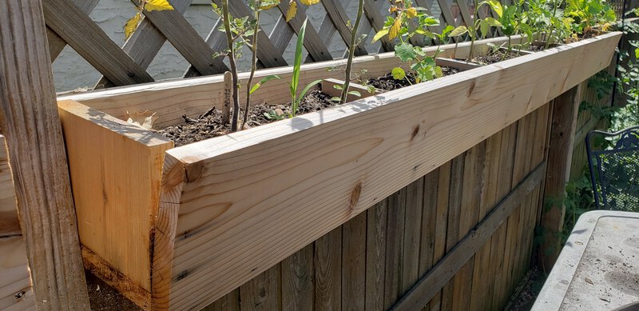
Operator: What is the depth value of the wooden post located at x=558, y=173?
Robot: 119.6 inches
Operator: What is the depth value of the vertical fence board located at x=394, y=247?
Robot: 68.8 inches
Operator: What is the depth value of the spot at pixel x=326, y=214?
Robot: 50.8 inches
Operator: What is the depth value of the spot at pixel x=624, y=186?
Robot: 98.0 inches
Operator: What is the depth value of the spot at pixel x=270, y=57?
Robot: 65.1 inches
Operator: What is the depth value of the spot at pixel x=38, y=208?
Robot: 43.8 inches
